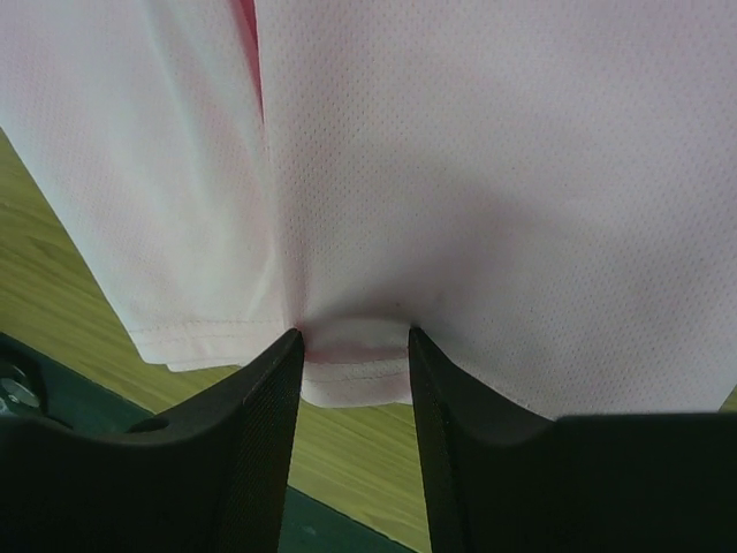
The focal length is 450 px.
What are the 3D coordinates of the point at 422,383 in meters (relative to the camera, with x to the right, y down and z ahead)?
(0.012, 0.026, 0.111)

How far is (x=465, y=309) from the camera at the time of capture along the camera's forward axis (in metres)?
0.148

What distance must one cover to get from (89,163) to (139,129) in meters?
0.028

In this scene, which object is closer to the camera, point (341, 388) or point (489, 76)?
point (489, 76)

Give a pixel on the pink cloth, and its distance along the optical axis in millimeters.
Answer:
[461, 150], 118 millimeters

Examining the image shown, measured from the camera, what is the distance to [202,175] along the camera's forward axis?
0.146 metres

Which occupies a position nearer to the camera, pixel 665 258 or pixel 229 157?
pixel 665 258

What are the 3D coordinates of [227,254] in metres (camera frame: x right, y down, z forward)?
(-0.051, -0.009, 0.160)

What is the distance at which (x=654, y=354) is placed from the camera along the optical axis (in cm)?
12.8

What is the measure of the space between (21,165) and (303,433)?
0.164 meters

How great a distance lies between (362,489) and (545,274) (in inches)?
6.47

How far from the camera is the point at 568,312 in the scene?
13.3 centimetres

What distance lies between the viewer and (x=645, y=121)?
0.102m

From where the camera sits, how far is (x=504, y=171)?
0.118m

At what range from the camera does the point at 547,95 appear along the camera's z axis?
0.345 ft

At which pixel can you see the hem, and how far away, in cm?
(354,336), 16.0 cm

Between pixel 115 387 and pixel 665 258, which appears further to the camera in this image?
pixel 115 387

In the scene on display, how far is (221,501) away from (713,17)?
4.72 inches

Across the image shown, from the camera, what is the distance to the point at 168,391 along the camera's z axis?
0.247 metres
